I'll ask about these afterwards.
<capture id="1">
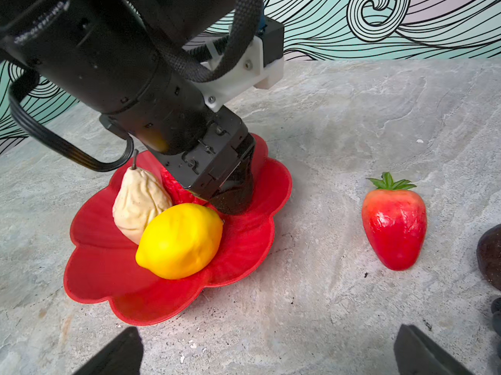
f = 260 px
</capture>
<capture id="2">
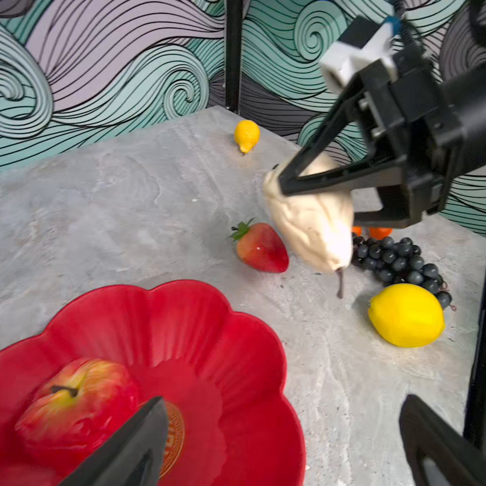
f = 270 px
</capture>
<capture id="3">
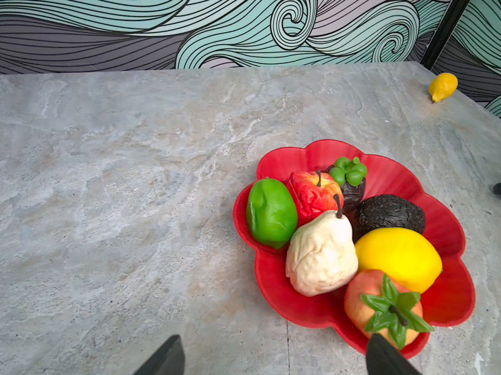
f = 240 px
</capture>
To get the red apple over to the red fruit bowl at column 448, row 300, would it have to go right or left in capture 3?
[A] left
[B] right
B
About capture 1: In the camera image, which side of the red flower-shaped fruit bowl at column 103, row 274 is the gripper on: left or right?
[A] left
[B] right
B
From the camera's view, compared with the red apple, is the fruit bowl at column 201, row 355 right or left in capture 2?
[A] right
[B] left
A
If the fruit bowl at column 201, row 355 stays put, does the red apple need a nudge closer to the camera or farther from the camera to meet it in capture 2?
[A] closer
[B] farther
B
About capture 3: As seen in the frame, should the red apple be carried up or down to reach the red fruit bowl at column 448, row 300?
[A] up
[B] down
B
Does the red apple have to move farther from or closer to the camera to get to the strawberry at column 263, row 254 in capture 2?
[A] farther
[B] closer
A
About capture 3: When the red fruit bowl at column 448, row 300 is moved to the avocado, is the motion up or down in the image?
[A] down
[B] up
B
